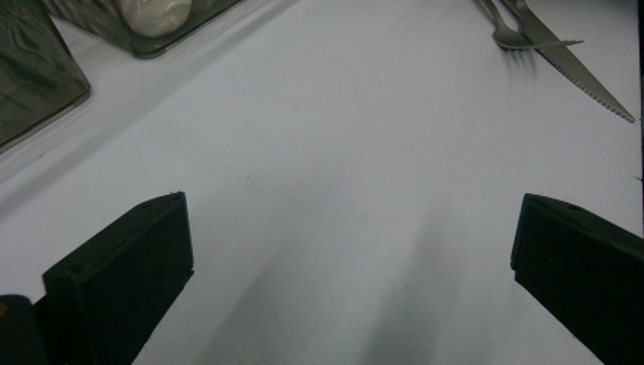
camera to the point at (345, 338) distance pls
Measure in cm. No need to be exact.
About 12 cm.
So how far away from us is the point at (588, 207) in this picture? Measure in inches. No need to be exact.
About 6 in.
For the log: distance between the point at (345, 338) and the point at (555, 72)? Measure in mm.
About 219 mm.
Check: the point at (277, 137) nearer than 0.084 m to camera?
No.
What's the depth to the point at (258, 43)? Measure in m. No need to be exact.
About 0.21 m.
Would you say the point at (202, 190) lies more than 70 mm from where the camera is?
Yes.
